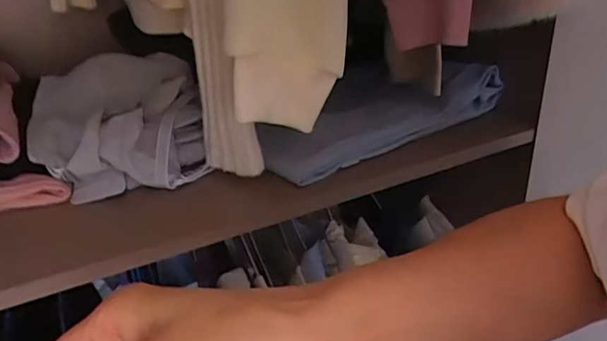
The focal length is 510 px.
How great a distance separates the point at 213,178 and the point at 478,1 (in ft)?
1.002

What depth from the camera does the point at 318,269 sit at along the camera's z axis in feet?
2.347

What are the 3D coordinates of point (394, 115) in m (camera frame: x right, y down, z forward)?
(0.105, -0.064, 0.596)

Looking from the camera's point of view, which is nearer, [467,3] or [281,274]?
[467,3]

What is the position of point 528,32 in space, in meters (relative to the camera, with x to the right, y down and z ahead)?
(0.234, -0.144, 0.528)

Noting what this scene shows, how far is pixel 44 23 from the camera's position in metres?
0.933

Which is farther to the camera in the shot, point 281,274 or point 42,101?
point 281,274

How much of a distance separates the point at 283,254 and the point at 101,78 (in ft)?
1.120

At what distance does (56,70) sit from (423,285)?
0.972 meters

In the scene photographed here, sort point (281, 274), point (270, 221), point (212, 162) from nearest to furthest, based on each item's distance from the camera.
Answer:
point (270, 221) → point (212, 162) → point (281, 274)

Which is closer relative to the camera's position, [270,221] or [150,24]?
[270,221]

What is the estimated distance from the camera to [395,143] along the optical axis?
552 millimetres

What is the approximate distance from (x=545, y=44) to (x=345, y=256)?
0.378 metres

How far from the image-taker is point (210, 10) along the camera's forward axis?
1.497 ft

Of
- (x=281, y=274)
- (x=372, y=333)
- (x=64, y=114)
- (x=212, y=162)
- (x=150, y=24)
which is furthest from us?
(x=281, y=274)

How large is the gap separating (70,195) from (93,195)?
0.067ft

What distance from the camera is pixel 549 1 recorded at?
0.490m

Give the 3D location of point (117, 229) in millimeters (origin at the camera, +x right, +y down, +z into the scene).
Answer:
(-169, 54, 472)

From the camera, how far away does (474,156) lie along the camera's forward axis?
555 millimetres

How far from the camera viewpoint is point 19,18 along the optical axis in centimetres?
93.0

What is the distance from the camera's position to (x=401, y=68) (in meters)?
0.565

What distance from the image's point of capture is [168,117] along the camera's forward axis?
1.794 feet

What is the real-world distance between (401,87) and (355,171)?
0.174 meters
